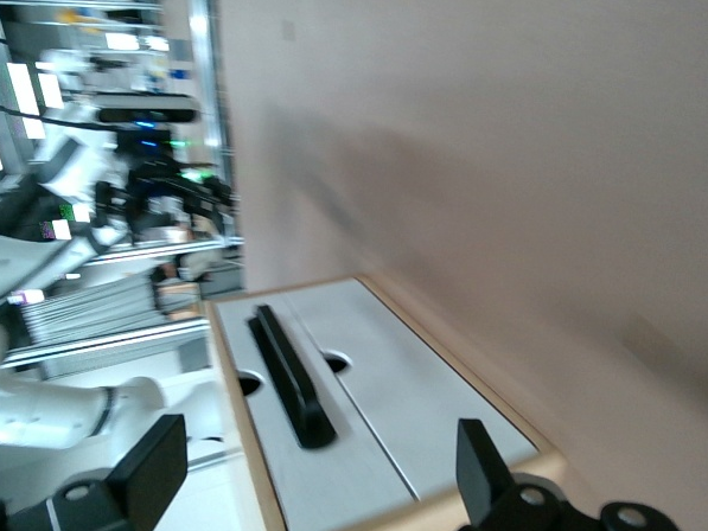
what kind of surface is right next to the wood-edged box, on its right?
The box is next to a plain beige surface.
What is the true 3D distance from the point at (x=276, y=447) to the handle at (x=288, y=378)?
6.4 centimeters.
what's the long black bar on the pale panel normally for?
gripping to pull or slide it open
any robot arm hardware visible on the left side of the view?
Yes, there's white and black robot arm hardware on the left.
